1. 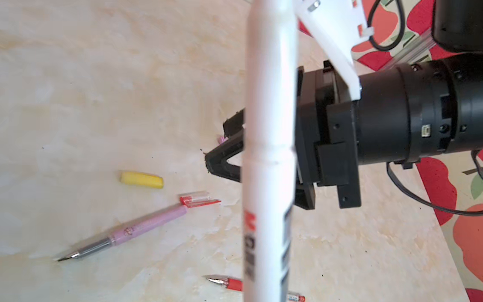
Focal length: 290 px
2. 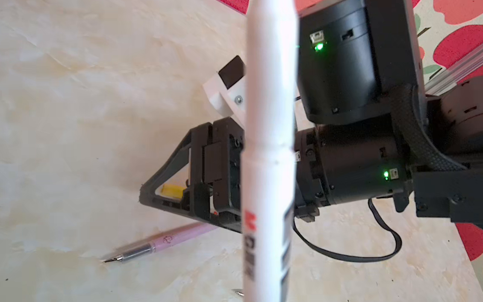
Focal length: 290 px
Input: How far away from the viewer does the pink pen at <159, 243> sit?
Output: 11.2 inches.
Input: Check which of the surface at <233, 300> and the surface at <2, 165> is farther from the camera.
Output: The surface at <233, 300>.
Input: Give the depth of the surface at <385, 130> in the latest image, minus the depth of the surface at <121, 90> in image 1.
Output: -7.1 inches.
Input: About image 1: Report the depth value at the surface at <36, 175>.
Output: 10.5 inches.
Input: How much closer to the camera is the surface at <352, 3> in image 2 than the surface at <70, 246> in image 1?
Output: 4.5 inches.
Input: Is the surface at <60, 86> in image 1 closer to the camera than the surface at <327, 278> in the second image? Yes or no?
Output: Yes.
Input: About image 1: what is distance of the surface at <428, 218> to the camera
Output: 25.5 inches.
